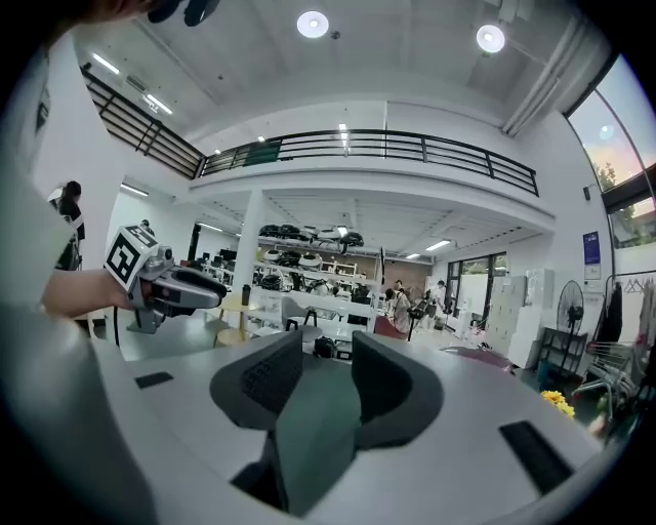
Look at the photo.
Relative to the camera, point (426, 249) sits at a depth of 14.1 ft.
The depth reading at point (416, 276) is 18.3 ft.
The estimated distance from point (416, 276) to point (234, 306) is 19.8 ft.
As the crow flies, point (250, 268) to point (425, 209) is 11.1 ft.
